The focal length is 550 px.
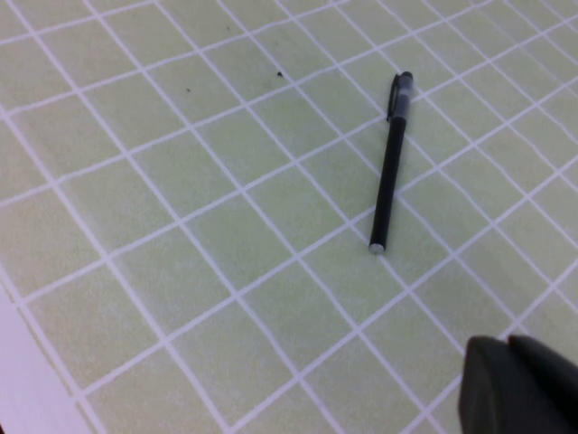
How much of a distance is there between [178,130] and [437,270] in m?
0.17

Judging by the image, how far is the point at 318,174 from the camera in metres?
0.32

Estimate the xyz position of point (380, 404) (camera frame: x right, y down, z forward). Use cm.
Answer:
(4.5, 8.5, 26.5)

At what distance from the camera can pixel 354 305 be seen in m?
0.29

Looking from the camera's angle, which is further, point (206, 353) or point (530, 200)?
point (530, 200)

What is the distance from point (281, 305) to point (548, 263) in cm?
17.9

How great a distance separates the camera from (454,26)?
0.44 m

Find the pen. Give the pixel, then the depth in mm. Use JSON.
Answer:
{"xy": [387, 173], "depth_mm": 335}

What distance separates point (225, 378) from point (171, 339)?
3.0 centimetres

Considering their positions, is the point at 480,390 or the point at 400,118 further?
the point at 400,118

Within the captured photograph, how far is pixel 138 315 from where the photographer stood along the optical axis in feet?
0.82

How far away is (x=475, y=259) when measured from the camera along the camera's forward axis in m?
0.33

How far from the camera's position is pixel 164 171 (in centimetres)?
29.1

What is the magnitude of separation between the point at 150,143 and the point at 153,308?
9.5 cm

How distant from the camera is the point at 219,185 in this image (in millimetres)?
298

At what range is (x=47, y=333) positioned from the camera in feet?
0.77

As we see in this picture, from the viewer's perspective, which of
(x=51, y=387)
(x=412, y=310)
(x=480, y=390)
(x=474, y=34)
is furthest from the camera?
(x=474, y=34)

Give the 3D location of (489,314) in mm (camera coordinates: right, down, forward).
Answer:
(114, 48, 310)
